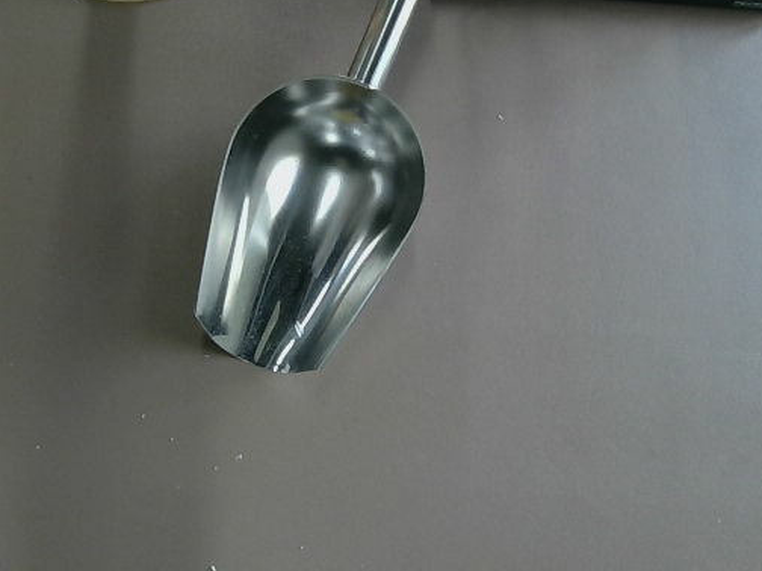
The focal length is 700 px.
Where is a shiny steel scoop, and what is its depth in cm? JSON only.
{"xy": [310, 246], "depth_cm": 34.6}
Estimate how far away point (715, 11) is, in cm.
39.7
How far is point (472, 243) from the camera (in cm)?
37.4
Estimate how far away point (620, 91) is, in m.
0.39
